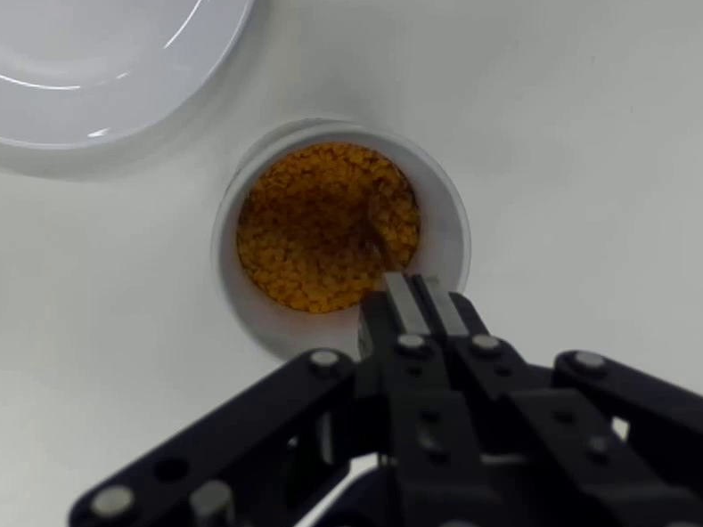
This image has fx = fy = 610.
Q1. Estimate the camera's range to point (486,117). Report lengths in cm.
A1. 30.3 cm

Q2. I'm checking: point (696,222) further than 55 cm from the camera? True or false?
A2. false

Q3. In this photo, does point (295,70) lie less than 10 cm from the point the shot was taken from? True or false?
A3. false

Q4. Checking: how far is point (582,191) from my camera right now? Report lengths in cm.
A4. 32.0 cm

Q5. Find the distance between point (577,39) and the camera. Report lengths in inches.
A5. 11.8 in

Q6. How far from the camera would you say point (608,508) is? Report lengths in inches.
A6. 3.1 in

